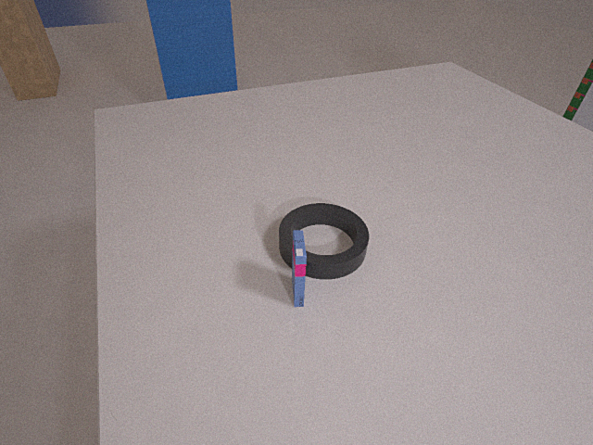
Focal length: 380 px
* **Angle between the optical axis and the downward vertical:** 49°
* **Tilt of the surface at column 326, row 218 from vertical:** 0°
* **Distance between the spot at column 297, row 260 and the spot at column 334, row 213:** 6 inches
